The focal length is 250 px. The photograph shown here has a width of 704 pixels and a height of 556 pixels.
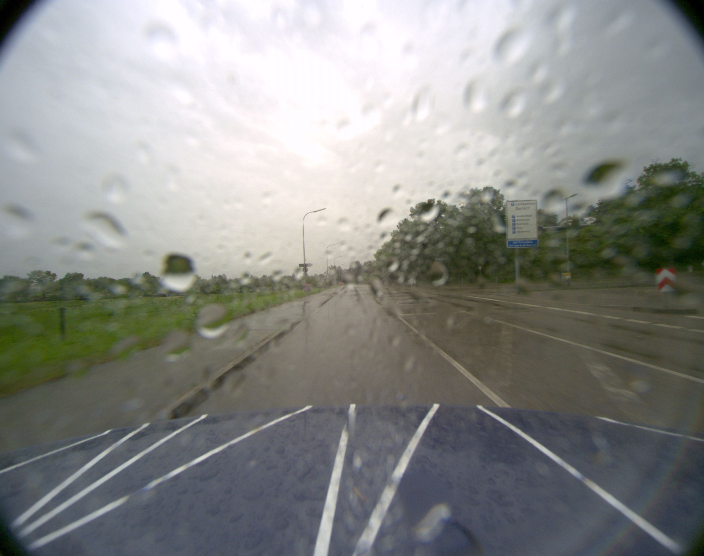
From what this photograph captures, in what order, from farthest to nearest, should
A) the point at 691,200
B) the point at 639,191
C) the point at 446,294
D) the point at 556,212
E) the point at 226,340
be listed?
the point at 639,191, the point at 691,200, the point at 446,294, the point at 556,212, the point at 226,340

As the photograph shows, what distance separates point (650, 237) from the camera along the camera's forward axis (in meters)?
35.2

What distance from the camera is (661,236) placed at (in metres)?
28.4

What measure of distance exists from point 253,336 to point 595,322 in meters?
10.4

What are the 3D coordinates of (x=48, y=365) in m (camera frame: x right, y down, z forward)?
(-5.49, 1.51, 4.44)

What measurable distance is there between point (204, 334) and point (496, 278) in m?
42.9

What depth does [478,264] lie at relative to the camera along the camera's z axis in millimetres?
44693

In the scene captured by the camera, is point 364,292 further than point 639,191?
No

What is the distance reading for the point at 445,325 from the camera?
8414 mm

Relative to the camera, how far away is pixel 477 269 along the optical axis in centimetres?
4317

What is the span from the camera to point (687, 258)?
3025cm

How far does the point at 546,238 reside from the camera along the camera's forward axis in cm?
3958

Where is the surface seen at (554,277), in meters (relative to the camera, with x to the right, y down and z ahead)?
(28.66, -0.43, 35.24)

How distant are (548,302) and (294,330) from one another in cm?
1247

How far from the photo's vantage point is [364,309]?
1356cm

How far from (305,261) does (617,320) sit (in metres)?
22.1

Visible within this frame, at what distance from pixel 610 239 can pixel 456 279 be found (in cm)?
2079

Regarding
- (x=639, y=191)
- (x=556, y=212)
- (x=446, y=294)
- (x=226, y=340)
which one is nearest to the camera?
(x=226, y=340)

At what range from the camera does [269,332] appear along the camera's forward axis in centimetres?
758

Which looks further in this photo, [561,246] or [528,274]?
[528,274]

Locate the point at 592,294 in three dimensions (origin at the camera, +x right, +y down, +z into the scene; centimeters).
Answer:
(1491, 86, 1539)

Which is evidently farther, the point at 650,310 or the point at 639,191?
the point at 639,191

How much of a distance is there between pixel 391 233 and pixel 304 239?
3796 cm
